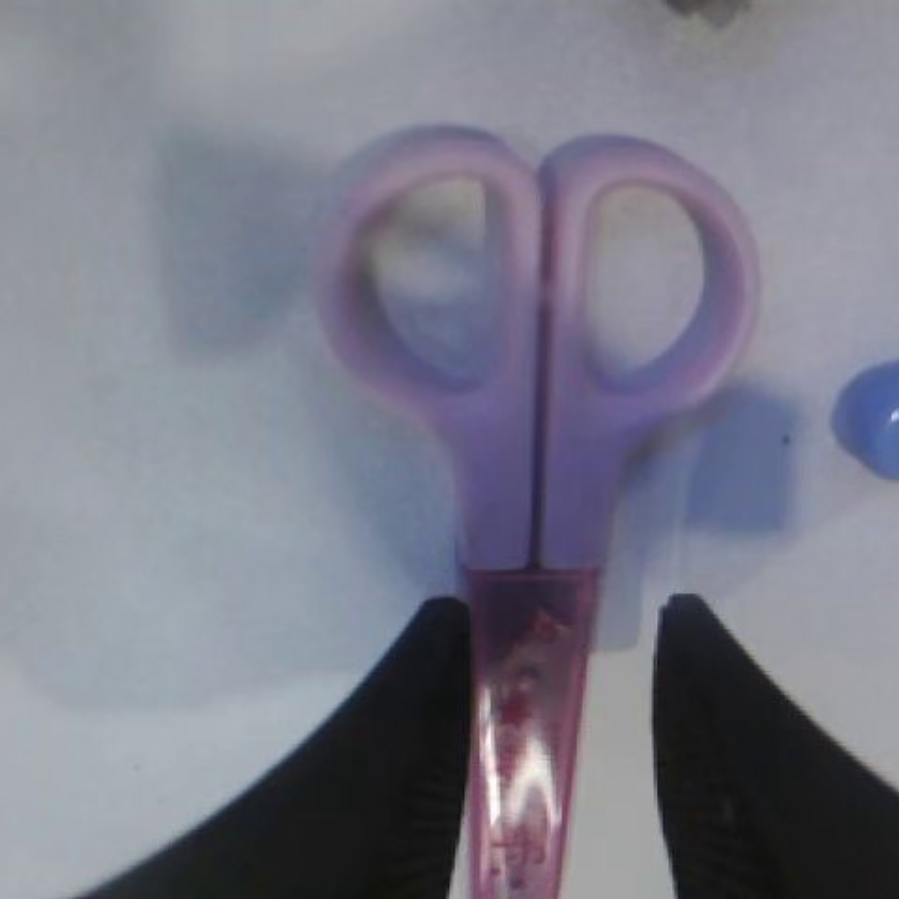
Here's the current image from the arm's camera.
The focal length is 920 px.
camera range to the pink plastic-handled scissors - 11.9 cm
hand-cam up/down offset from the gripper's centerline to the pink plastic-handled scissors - up 3.1 cm
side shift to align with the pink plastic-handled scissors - left 0.4 cm
